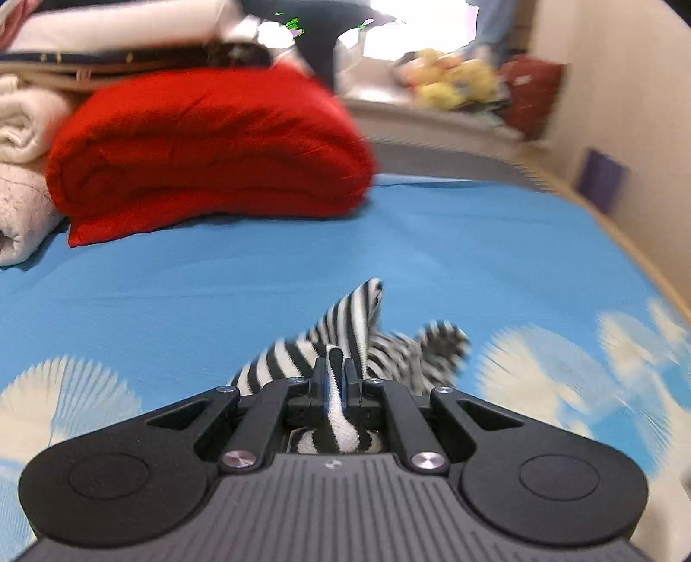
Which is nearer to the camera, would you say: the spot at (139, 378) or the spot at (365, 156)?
The spot at (139, 378) is closest.
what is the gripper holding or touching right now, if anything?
it's got a piece of black and white striped fabric between its fingers.
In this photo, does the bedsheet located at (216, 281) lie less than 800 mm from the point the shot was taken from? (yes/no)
yes
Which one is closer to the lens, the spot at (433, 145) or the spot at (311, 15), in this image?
The spot at (311, 15) is closer.
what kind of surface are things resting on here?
they're on a bed with a blue sheet that has a pale shell-like pattern.
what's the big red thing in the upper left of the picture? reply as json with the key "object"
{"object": "folded red blanket"}
